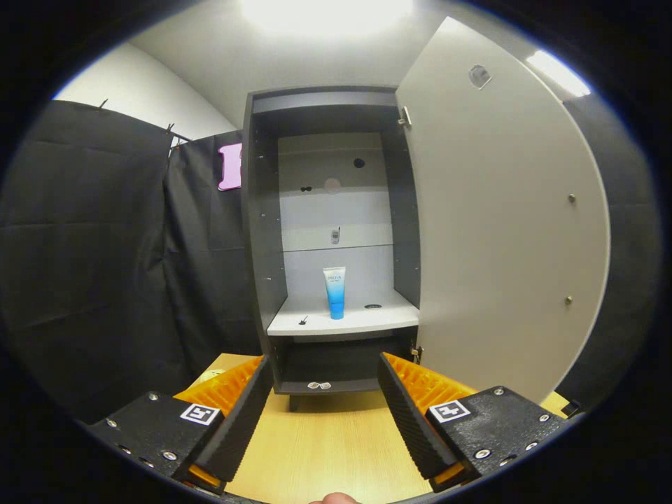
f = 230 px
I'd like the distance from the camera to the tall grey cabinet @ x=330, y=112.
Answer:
19.2 inches
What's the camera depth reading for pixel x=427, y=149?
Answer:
14.6 inches
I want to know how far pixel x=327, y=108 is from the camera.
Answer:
18.0 inches
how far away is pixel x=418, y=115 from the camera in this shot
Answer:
14.3 inches
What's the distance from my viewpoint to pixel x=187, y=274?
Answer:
34.8 inches
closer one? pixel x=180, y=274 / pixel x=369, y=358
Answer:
pixel x=369, y=358
